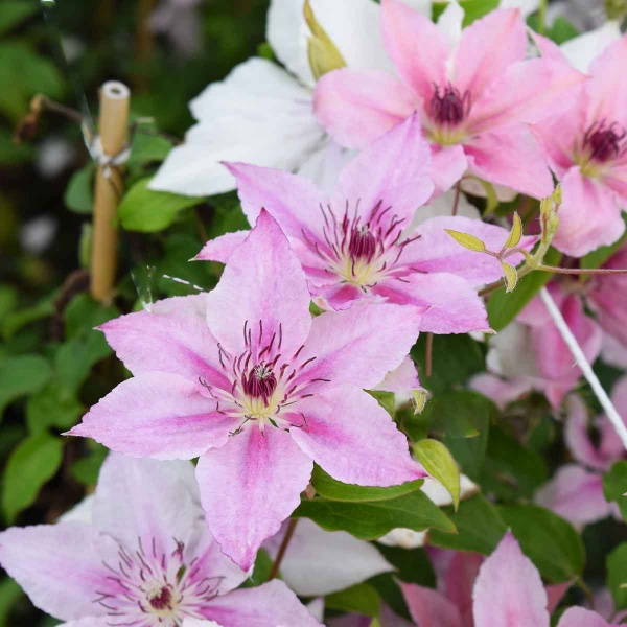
Give me the width of the white flower petal located at <242, 130>, please. (in centimetres) 4.0 centimetres
What is the depth value of the pink flower petal located at <156, 418>, in centimetres? 43.8 centimetres
Which is further off, the green leaf located at <375, 515> or the bamboo stake? the bamboo stake
